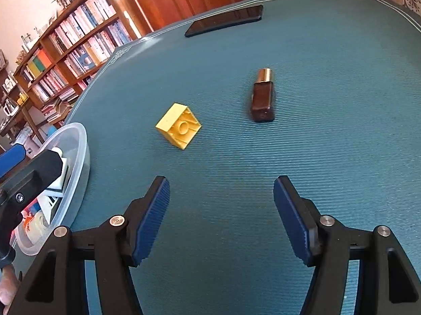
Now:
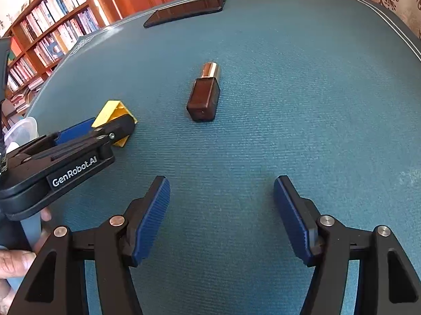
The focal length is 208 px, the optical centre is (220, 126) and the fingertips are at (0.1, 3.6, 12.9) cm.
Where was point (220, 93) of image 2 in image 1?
[276, 96]
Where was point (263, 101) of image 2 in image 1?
[315, 102]
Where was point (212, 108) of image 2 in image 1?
[272, 109]
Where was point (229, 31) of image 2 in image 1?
[273, 38]
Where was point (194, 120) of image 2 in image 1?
[256, 121]
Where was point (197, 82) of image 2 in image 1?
[256, 86]
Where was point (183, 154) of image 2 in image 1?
[248, 152]
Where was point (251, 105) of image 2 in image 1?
[305, 106]
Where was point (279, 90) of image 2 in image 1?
[328, 92]
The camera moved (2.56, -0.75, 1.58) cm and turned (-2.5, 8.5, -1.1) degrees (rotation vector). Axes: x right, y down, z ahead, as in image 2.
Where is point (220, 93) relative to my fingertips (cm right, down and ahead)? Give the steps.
In image 1: (276, 96)
Lens distortion: too large to triangulate
Depth by eye ≈ 18.9 cm
Right of the camera = (x - centre x) * depth / focal length = (220 - 220) * 18.9 / 208 = 0.0 cm
Down from the camera = (y - centre y) * depth / focal length = (93 - 126) * 18.9 / 208 = -3.0 cm
Offset = (right, down, depth) - fingertips = (0.0, -3.0, 18.9) - (0.1, 3.6, 12.9) = (-0.1, -6.6, 6.0) cm
Would the fingertips close on that exact spot? no
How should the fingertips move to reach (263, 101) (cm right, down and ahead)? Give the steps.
In image 1: (315, 102)
Lens distortion: too large to triangulate
Depth by eye ≈ 17.1 cm
Right of the camera = (x - centre x) * depth / focal length = (263 - 220) * 17.1 / 208 = 3.5 cm
Down from the camera = (y - centre y) * depth / focal length = (101 - 126) * 17.1 / 208 = -2.1 cm
Offset = (right, down, depth) - fingertips = (3.5, -2.1, 17.1) - (0.1, 3.6, 12.9) = (3.4, -5.7, 4.2) cm
Would the fingertips close on that exact spot? no
